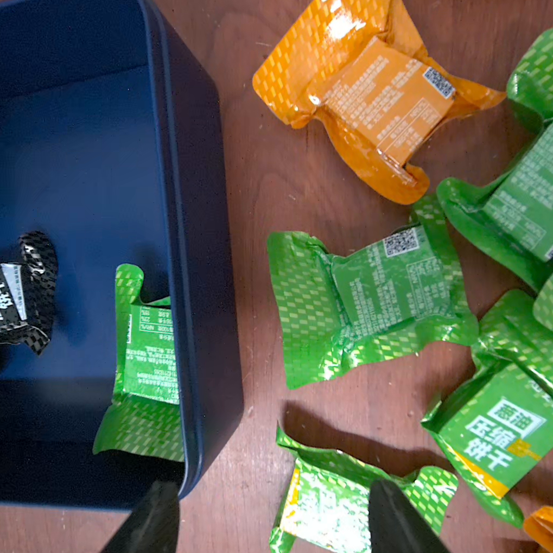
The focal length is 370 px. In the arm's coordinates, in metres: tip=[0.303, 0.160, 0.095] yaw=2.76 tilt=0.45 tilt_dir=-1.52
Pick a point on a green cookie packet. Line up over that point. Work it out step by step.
Green cookie packet: pixel (544, 391)
Spot straight below the gripper: (317, 402)
Error right in the picture: about 0.091 m
Error up in the picture: about 0.015 m
Picture right, in the arm's axes = (cos(yaw), sin(yaw)) = (cos(2.76), sin(2.76)) = (-0.928, 0.372)
Picture up, in the arm's axes = (-sin(yaw), cos(yaw)) = (-0.372, -0.928)
Move = error right * picture right + error up * picture up = 0.091 * (-0.928, 0.372) + 0.015 * (-0.372, -0.928) = (-0.090, 0.020) m
Goal = tip + move = (0.303, 0.160) + (-0.090, 0.020) = (0.213, 0.180) m
Distance to move = sqrt((-0.090)^2 + 0.020^2) = 0.092 m
Lined up before the move (within 0.02 m)? 0.092 >= 0.02, so no
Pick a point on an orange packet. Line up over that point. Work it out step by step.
Orange packet: pixel (349, 71)
Spot straight below the gripper: (317, 402)
Error right in the picture: about 0.014 m
Error up in the picture: about 0.134 m
Picture right, in the arm's axes = (cos(yaw), sin(yaw)) = (cos(2.76), sin(2.76)) = (-0.928, 0.372)
Picture up, in the arm's axes = (-sin(yaw), cos(yaw)) = (-0.372, -0.928)
Move = error right * picture right + error up * picture up = 0.014 * (-0.928, 0.372) + 0.134 * (-0.372, -0.928) = (-0.063, -0.119) m
Goal = tip + move = (0.303, 0.160) + (-0.063, -0.119) = (0.240, 0.041) m
Distance to move = sqrt((-0.063)^2 + (-0.119)^2) = 0.135 m
Lined up before the move (within 0.02 m)? 0.135 >= 0.02, so no
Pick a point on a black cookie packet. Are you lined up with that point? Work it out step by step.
Black cookie packet: pixel (1, 296)
Spot straight below the gripper: (317, 402)
Error right in the picture: about -0.163 m
Error up in the picture: about 0.048 m
Picture right, in the arm's axes = (cos(yaw), sin(yaw)) = (cos(2.76), sin(2.76)) = (-0.928, 0.372)
Picture up, in the arm's axes = (-sin(yaw), cos(yaw)) = (-0.372, -0.928)
Move = error right * picture right + error up * picture up = -0.163 * (-0.928, 0.372) + 0.048 * (-0.372, -0.928) = (0.133, -0.105) m
Goal = tip + move = (0.303, 0.160) + (0.133, -0.105) = (0.436, 0.055) m
Distance to move = sqrt(0.133^2 + (-0.105)^2) = 0.169 m
Lined up (within 0.02 m)? 0.169 >= 0.02, so no
